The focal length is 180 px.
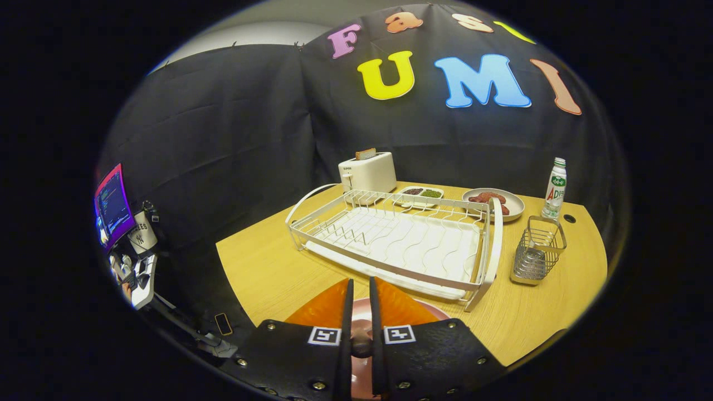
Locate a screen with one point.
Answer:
(112, 205)

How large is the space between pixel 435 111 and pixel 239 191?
3.284 ft

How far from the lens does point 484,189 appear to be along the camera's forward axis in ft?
1.70

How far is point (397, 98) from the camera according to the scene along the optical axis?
2.118ft

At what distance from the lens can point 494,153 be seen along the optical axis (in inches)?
20.02

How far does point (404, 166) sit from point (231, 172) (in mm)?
843

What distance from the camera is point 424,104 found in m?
0.60

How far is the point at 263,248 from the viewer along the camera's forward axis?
44.6 cm

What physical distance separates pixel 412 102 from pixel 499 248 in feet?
2.39

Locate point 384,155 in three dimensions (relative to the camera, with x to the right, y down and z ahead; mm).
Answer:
(80, -214, 626)

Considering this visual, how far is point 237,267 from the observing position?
36.4 centimetres

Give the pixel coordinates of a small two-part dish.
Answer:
(421, 193)

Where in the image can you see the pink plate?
[361, 316]

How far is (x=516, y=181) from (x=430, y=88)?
1.743 feet

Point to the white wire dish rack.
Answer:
(390, 236)

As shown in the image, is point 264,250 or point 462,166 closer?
point 264,250

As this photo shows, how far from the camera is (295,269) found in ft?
1.13

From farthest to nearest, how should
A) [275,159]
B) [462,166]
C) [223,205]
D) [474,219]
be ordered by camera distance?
[275,159], [223,205], [462,166], [474,219]

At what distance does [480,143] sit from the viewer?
0.53 m

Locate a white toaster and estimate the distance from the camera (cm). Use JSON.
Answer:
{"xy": [367, 172], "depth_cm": 55.9}

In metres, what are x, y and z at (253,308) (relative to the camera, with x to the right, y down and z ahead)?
(-0.191, 0.204, 0.231)

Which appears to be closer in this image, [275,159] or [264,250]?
[264,250]

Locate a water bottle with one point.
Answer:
(555, 187)
